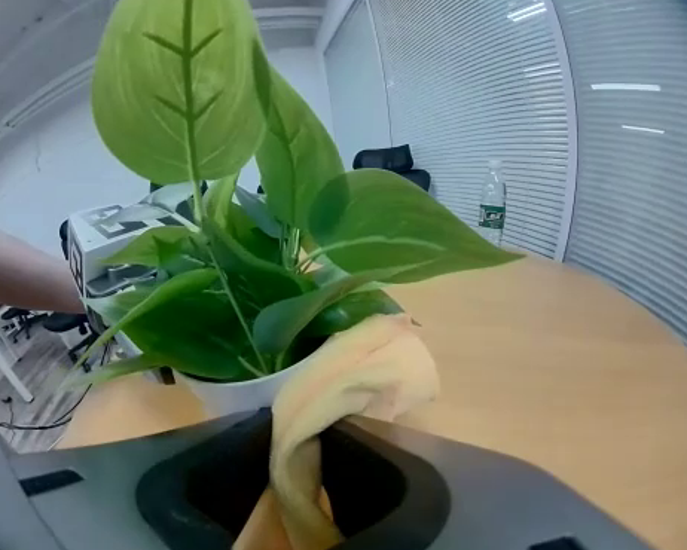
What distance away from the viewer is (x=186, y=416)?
146mm

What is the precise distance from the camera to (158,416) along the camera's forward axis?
139mm

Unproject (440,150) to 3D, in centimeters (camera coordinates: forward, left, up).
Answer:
(108.3, -51.0, 62.9)

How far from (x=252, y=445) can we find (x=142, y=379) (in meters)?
0.23

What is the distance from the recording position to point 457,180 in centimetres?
103.9

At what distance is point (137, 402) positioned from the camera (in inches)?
5.87

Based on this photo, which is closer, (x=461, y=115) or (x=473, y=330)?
(x=473, y=330)

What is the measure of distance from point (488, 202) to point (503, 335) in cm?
42.8

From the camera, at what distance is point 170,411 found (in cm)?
14.8

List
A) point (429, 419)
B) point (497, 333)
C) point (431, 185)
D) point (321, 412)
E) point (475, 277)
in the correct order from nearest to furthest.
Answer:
point (321, 412)
point (429, 419)
point (497, 333)
point (475, 277)
point (431, 185)

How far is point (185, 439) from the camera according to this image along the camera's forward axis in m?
0.05

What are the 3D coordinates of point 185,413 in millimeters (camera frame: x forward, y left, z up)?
(149, 140, -127)

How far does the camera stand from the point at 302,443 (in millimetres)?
84

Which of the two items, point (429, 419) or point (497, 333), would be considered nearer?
point (429, 419)

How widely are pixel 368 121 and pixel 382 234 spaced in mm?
1934

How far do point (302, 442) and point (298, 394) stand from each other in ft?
0.07

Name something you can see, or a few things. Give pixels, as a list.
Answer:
- white flower pot [220, 396]
- cloth [336, 381]

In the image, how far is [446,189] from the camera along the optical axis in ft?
3.65
